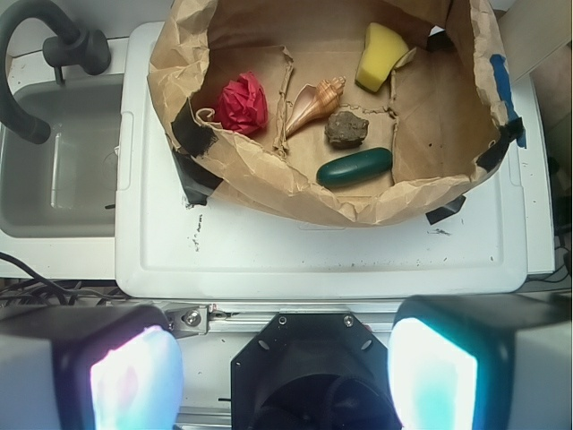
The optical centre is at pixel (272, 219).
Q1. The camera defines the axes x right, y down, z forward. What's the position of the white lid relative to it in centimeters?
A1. [4.7, 3.9, 28.3]

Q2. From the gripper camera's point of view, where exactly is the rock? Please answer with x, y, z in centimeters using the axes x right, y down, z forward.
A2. [6.5, -8.0, 26.1]

